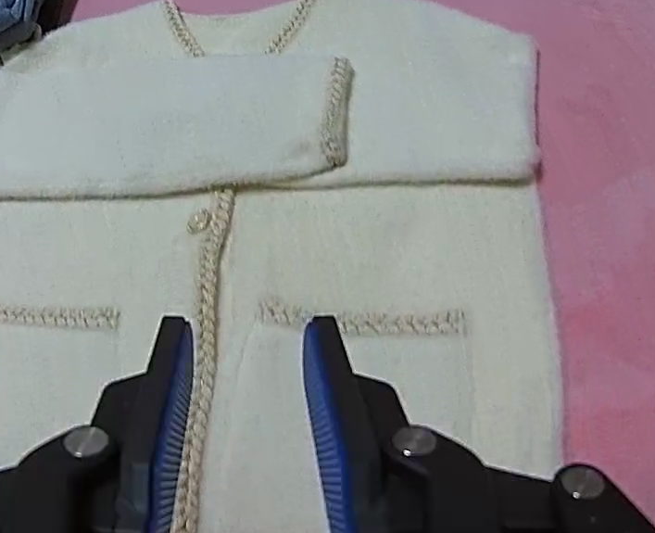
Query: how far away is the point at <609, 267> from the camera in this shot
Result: 15.9 inches
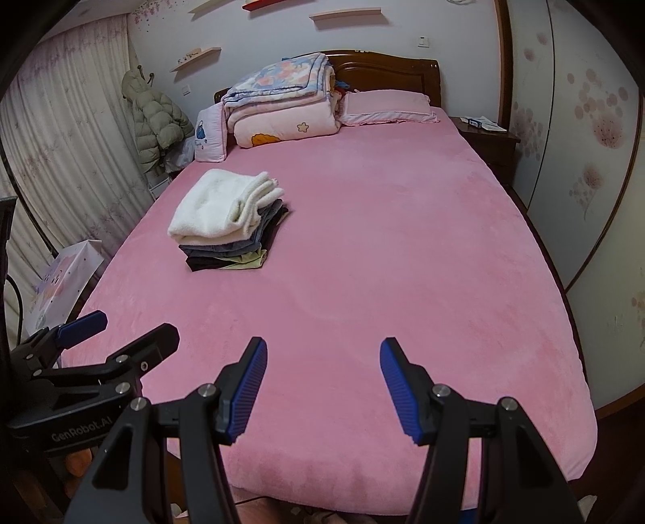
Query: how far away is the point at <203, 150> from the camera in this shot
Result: 51.2 inches
